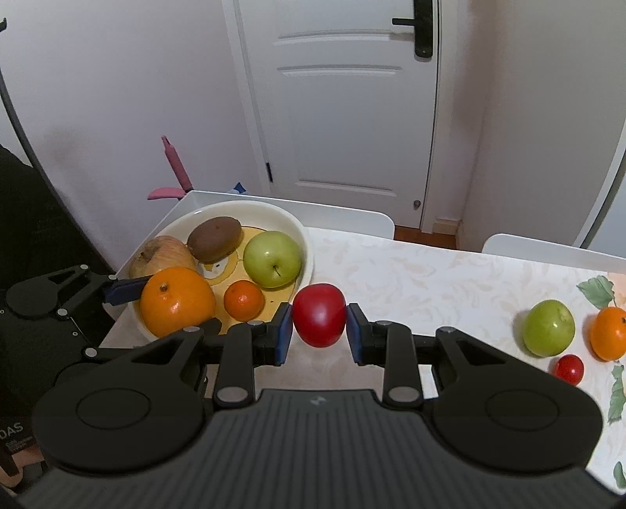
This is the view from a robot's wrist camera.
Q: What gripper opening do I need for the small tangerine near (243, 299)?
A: 37 mm
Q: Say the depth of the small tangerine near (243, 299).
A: 243 mm
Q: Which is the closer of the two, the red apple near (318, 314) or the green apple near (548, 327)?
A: the red apple
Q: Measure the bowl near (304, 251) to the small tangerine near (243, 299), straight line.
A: 77 mm
